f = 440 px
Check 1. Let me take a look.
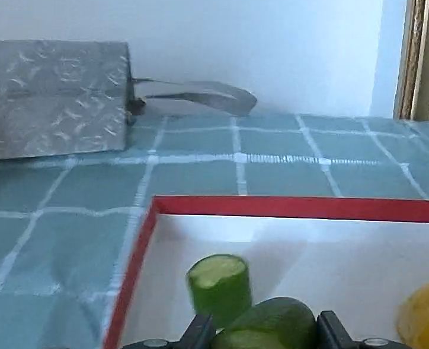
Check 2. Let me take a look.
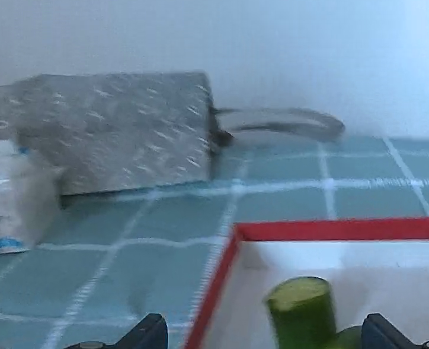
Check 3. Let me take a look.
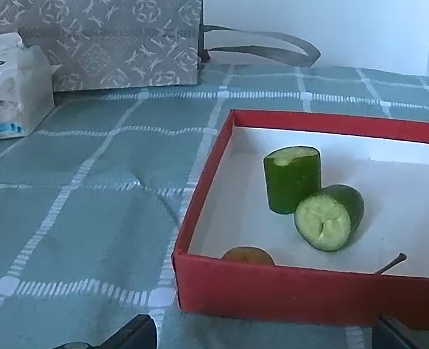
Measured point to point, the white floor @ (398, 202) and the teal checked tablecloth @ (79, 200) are 210mm apart.
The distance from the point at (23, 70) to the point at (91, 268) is 244mm.
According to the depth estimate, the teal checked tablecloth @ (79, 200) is 286mm from the camera.
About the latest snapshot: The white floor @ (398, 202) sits 275mm from the camera.
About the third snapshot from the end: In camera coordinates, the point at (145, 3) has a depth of 698mm.
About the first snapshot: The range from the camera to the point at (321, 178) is 423mm.
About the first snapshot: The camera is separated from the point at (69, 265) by 291mm.
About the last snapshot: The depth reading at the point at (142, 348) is 119mm.
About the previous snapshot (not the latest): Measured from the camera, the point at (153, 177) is 461mm away.
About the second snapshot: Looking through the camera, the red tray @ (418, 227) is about 270mm away.
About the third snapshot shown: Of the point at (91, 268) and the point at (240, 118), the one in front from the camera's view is the point at (91, 268).
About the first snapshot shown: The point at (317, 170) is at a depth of 439mm.
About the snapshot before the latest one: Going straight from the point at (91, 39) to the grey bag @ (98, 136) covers 359mm.
